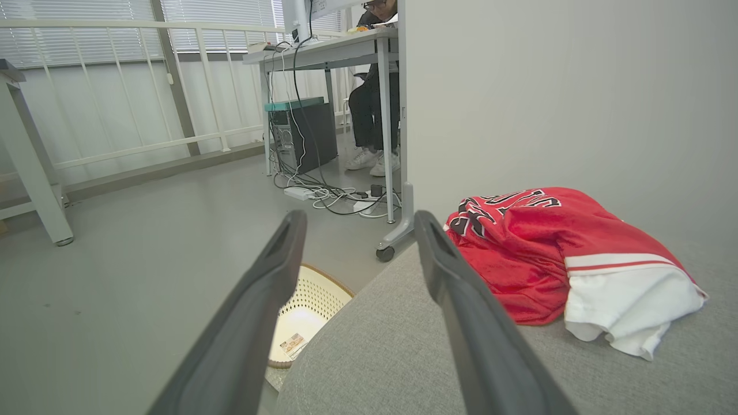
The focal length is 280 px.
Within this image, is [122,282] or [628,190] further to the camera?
[122,282]

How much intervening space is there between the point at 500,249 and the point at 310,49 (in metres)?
1.297

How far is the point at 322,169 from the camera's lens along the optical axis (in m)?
2.114

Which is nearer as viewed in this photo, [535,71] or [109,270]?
[535,71]

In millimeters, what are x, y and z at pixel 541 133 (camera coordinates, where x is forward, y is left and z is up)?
(717, -437, 168)

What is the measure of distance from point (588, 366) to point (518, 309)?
2.65 inches

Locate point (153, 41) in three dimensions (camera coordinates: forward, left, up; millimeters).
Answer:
(2058, 1623, 1192)

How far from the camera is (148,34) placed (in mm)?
2027

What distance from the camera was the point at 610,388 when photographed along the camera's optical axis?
209mm

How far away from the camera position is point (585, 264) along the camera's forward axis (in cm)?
25.7

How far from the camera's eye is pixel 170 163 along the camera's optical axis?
2.383 m

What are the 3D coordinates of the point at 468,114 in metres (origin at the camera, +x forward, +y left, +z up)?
(0.822, -0.288, 0.245)

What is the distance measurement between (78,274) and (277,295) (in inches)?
66.02

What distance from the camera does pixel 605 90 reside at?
60.5cm

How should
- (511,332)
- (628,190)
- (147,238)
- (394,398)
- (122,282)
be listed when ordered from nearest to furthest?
1. (511,332)
2. (394,398)
3. (628,190)
4. (122,282)
5. (147,238)

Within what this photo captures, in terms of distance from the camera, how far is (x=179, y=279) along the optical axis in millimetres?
1066

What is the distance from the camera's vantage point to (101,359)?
76.4 centimetres

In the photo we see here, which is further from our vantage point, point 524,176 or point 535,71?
point 524,176

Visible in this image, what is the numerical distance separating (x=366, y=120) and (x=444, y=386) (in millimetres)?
1614

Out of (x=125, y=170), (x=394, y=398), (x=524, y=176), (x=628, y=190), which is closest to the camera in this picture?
(x=394, y=398)

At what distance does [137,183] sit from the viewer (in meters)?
2.242

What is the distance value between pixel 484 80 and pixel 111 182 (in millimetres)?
2645

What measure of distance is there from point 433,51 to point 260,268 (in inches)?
35.49
